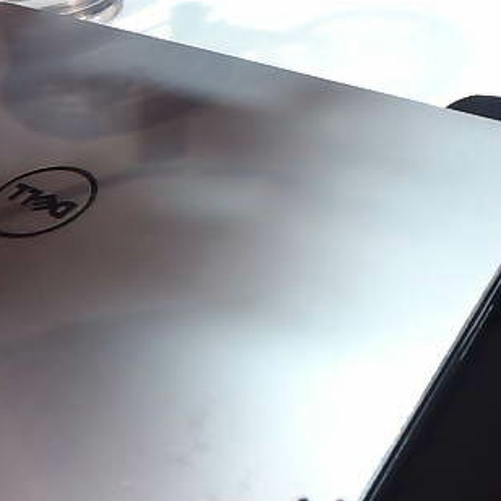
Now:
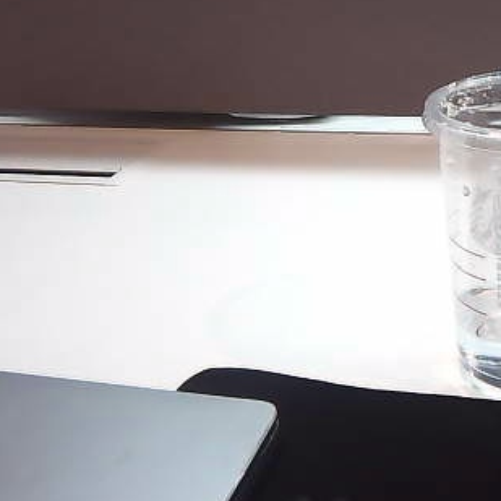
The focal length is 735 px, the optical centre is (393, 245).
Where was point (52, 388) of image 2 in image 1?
[311, 88]
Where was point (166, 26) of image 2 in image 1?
out of view
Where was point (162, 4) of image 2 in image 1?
out of view
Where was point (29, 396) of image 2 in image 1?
[288, 93]
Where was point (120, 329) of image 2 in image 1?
[370, 42]
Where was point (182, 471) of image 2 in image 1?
[463, 196]
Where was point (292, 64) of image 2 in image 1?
out of view
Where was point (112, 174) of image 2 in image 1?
out of view
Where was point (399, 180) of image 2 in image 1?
out of view
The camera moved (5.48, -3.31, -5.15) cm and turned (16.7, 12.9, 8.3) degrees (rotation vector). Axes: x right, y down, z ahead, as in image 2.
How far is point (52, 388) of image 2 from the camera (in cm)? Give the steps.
Same point in image 1: (311, 88)
Lens distortion: small
Without the rotation = (311, 88) rotated by (-16.7, -12.9, -8.3) degrees = (131, 329)
Parallax in x = 131 - 52 = 79 px
Pixels from centre = 131 - 393 = -262 px
Depth = (focal length * move right - pixels from centre * move ahead) / parallax = (735 * 5.48 - (-262) * (-5.15)) / 79 = (4027.8 - 1349.3) / 79 = 2678.5 / 79 = 33.9 cm
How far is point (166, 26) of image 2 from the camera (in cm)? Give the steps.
Same point in image 1: out of view, so can't triangulate
Depth ~ 71.5 cm
